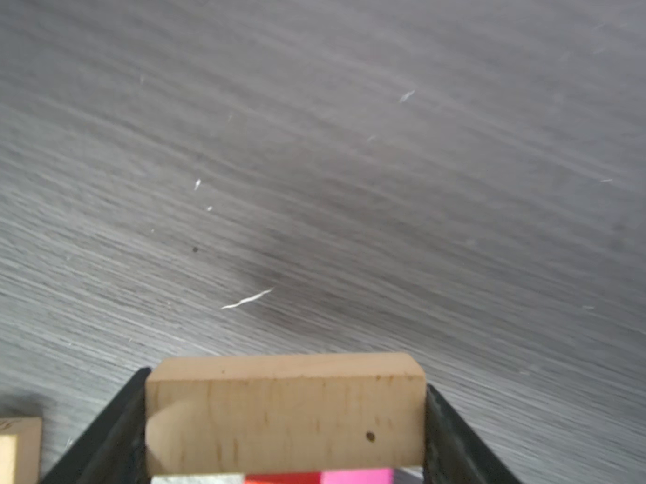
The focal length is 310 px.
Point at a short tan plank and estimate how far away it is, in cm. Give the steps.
Location: (292, 413)
Opposite edges: (147, 417), (423, 411)
Apparent size = sqrt((423 - 147)^2 + (417 - 411)^2) = 276 px
Physical size: about 7.3 cm
Depth = focal length * physical size / apparent size = 310 * 7.3 / 276 = 8.2 cm
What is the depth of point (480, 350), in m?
0.15
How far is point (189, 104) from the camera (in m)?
0.15
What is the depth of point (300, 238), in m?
0.15
